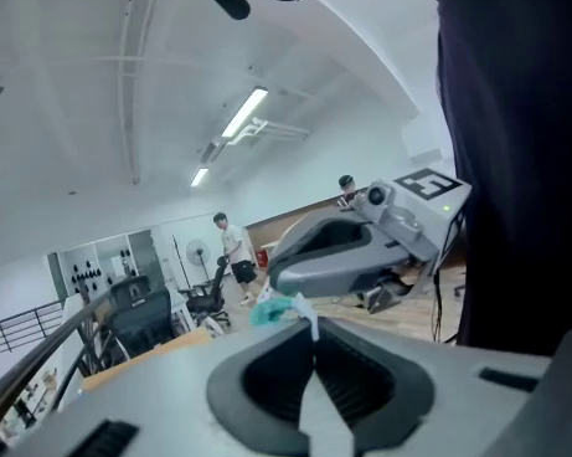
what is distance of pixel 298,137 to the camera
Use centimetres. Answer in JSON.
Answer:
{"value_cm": 348.9}
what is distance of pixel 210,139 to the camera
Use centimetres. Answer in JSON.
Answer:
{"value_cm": 376.9}
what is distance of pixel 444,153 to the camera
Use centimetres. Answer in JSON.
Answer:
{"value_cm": 179.6}
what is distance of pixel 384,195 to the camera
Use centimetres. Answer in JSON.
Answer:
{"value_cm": 16.0}
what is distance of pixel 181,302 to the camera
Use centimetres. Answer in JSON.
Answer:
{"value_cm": 174.0}
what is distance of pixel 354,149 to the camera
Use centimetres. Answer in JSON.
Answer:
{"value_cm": 288.4}
